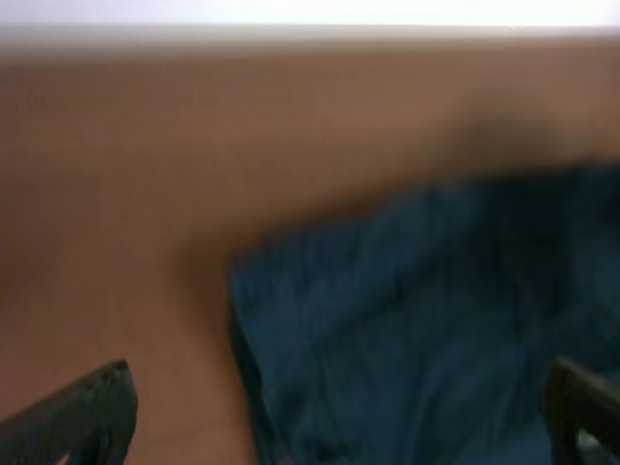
the navy garment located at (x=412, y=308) side relative to gripper (left/right) ... right
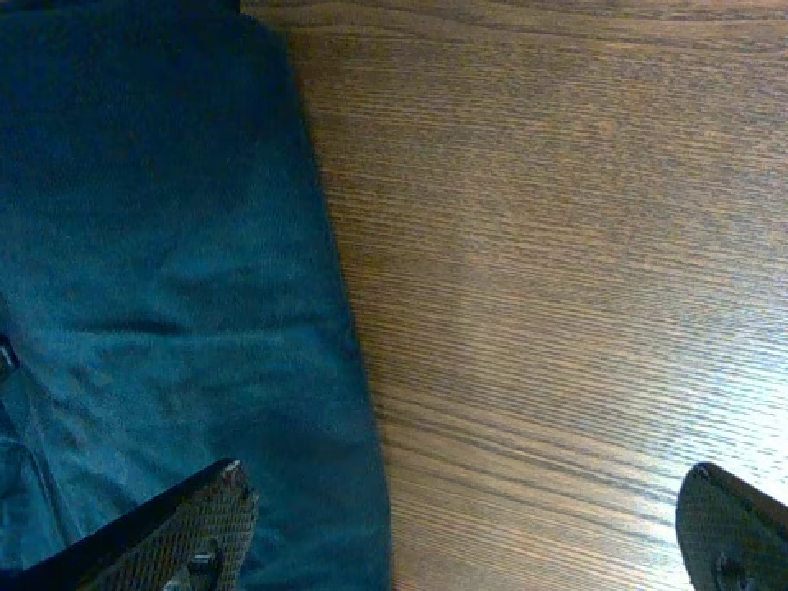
the navy garment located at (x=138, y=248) side relative to gripper (left/right) ... left
